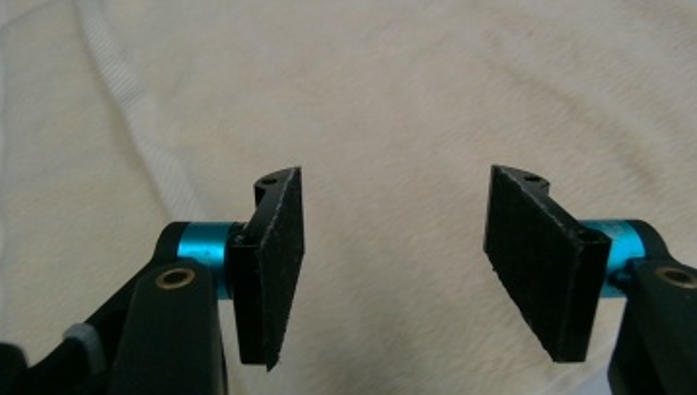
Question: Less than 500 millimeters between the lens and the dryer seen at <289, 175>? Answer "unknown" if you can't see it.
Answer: unknown

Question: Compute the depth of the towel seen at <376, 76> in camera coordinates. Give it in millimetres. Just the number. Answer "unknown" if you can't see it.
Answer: 218

